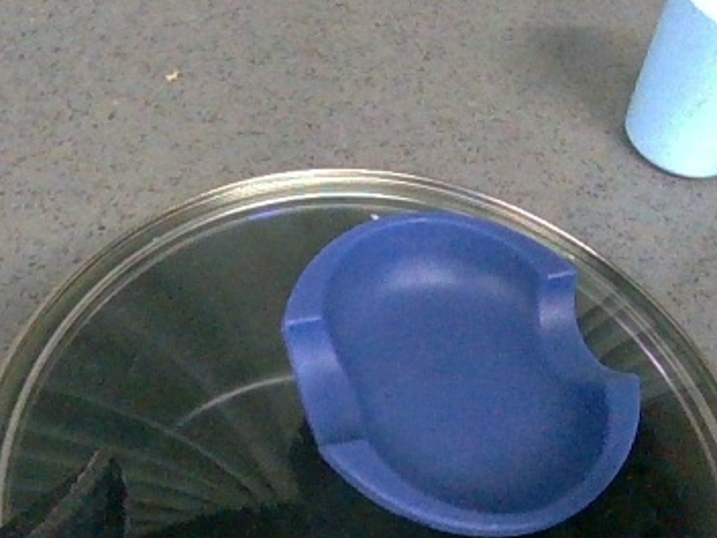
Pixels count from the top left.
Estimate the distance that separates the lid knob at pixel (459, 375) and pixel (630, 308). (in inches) 3.4 in or so.
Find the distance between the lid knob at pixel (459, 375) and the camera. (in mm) I'd say 137 mm.
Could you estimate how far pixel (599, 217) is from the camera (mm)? Looks like 361 mm.
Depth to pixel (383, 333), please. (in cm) 13.9 cm from the camera.
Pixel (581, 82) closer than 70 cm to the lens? Yes
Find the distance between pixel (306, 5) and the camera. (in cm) I'd estimate 43.4 cm.
